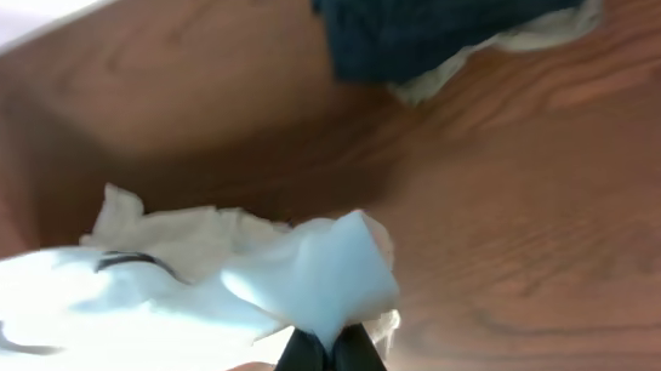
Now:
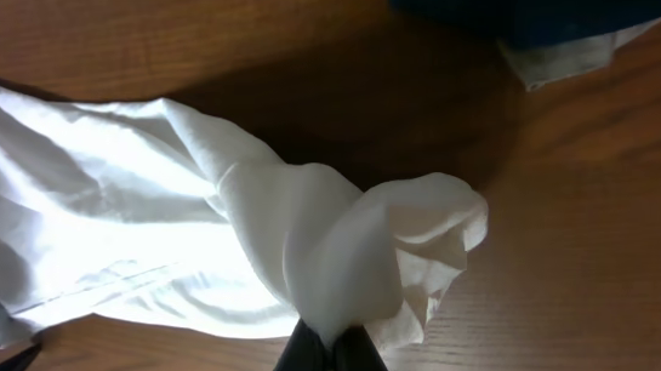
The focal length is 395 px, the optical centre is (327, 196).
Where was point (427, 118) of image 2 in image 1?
[365, 135]
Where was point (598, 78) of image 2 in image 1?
[443, 97]
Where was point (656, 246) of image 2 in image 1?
[504, 174]
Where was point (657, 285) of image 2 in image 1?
[514, 197]
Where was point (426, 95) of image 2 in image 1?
[362, 124]
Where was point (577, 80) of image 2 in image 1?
[434, 100]
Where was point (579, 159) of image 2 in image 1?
[448, 138]
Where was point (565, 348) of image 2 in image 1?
[482, 254]
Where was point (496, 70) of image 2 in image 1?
[394, 104]
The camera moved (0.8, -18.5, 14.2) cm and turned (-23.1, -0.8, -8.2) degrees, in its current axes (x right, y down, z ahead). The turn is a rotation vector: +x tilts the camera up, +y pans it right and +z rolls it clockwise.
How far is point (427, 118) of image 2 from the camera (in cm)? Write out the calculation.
Match in image 1: (365, 135)
Lens distortion: small
Without the rotation = (365, 135) rotated by (23.1, 0.8, 8.2) degrees = (400, -41)
Parallax in y = -41 − 118 = -159 px
Pixels from centre = -41 − 196 = -237 px
Depth = (focal length × move down − pixels from centre × move ahead) / parallax = (395 × (-18.5) − (-237) × 14.2) / (-159) = (-7307.5 − (-3365.4)) / (-159) = -3942.1 / (-159) = 24.8 cm
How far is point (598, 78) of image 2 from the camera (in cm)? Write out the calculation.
Match in image 1: (443, 97)
Lens distortion: small
Without the rotation = (443, 97) rotated by (23.1, 0.8, 8.2) degrees = (502, -80)
Parallax in y = -80 − 78 = -158 px
Pixels from centre = -80 − 196 = -276 px
Depth = (focal length × move down − pixels from centre × move ahead) / parallax = (395 × (-18.5) − (-276) × 14.2) / (-158) = (-7307.5 − (-3919.2)) / (-158) = -3388.3 / (-158) = 21.4 cm
